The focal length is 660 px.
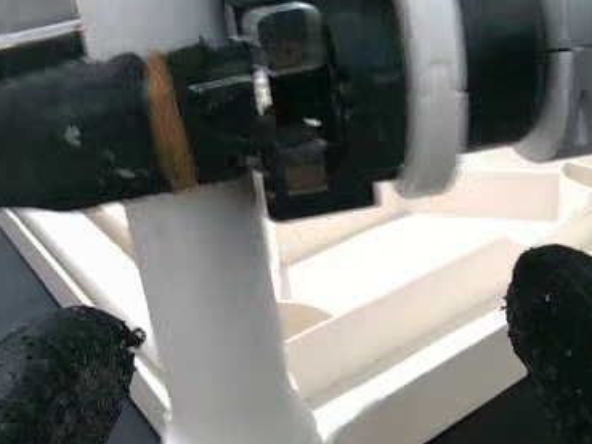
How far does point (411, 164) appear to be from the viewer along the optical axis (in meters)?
0.141

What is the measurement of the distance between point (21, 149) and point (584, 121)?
4.77 inches

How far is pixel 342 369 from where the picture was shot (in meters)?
0.263

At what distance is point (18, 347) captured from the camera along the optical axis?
7.8cm

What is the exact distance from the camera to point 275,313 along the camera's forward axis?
17.9 centimetres

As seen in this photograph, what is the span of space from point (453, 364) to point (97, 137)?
15.9cm

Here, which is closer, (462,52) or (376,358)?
(462,52)

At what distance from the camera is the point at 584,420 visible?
7.8 centimetres

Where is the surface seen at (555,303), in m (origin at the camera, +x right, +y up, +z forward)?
(0.035, -0.011, 0.088)

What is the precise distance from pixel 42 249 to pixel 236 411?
24.3cm

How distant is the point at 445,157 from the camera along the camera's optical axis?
0.459 feet

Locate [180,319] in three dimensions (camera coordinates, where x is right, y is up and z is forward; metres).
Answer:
(-0.030, -0.025, 0.167)

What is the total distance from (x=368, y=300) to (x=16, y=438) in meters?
0.208

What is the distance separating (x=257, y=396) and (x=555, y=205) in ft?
0.823

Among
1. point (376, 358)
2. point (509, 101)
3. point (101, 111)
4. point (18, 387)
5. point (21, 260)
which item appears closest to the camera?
point (18, 387)

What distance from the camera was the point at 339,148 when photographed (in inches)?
5.26

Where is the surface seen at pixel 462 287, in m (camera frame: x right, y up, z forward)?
(0.073, -0.029, 0.288)

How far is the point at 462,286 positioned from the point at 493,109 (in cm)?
15.2

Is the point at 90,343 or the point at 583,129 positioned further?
the point at 583,129

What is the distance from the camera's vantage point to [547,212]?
1.216ft

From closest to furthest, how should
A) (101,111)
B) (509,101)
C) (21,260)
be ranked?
(101,111)
(509,101)
(21,260)

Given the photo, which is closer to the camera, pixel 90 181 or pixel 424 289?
pixel 90 181

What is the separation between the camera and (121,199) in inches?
5.48
